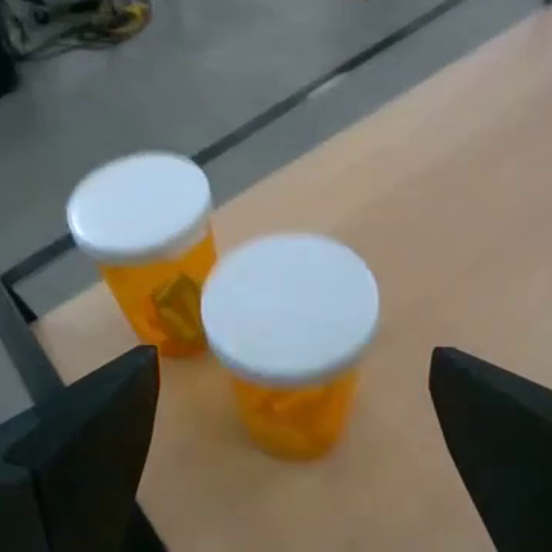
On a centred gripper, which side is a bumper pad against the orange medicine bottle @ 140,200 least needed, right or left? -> right
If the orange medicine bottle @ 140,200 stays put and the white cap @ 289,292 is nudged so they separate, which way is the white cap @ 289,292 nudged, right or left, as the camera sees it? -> right
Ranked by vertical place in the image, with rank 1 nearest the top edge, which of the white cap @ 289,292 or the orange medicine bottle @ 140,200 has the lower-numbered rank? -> the orange medicine bottle
